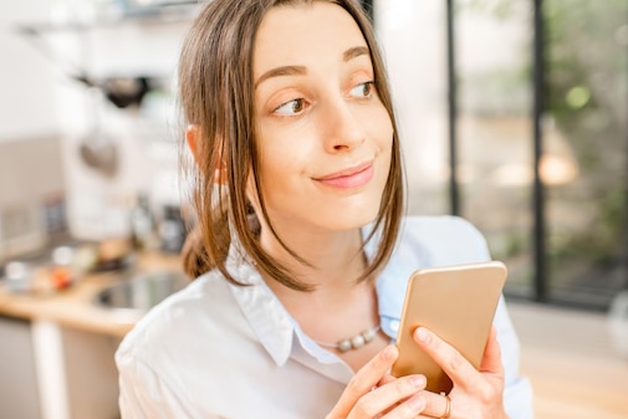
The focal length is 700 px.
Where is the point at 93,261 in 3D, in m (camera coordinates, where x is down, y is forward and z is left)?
(0.21, 2.91, 0.91)

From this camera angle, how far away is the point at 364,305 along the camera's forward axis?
98 centimetres

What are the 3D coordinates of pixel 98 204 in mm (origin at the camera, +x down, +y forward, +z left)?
(-24, 3374, 1029)

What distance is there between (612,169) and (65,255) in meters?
2.30

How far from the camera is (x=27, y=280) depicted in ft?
8.81

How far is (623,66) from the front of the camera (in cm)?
219

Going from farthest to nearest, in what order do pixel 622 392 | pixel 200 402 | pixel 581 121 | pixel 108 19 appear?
1. pixel 108 19
2. pixel 581 121
3. pixel 622 392
4. pixel 200 402

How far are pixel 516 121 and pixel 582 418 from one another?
42.1 inches

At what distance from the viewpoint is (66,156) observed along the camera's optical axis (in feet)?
11.3

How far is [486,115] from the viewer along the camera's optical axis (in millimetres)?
2464

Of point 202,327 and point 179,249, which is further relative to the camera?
point 179,249

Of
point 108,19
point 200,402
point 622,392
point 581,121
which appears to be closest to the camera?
point 200,402

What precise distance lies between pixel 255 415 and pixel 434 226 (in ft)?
1.30

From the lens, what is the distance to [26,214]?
3.29 m

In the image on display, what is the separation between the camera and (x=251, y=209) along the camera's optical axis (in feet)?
3.16

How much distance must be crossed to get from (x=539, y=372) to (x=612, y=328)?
30cm

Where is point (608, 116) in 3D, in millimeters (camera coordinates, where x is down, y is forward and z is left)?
(-308, 2265, -973)

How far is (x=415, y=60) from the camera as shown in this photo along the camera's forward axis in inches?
99.0

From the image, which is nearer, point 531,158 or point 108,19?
point 531,158

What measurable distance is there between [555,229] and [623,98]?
20.0 inches

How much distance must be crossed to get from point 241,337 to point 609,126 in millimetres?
1797

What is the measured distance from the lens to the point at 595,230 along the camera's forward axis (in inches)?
94.2

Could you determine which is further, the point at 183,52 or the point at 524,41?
the point at 524,41
